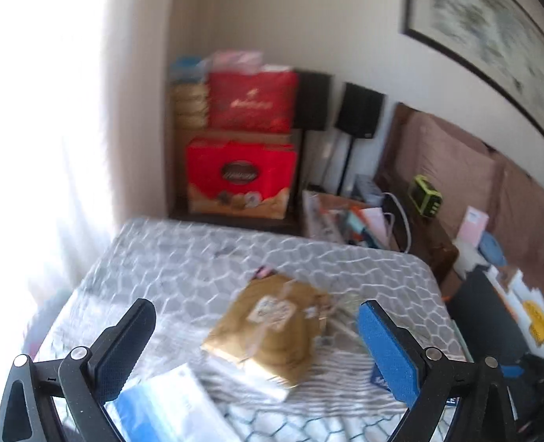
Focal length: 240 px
the grey honeycomb blanket at (x=195, y=262) z distance from camera - 0.349 meters
camera-to-gold snack bag at (x=274, y=333) distance - 0.208 meters
measured depth of the brown sofa at (x=455, y=164) - 0.848 meters
the grey honeycomb blanket at (x=195, y=262) → the brown sofa at (x=455, y=164) length - 1.118 meters
viewer distance to pixel (x=173, y=165) - 0.752 meters
depth to pixel (x=383, y=338) - 0.081 meters
more distant: pixel (x=101, y=131) or pixel (x=281, y=301) - pixel (x=101, y=131)
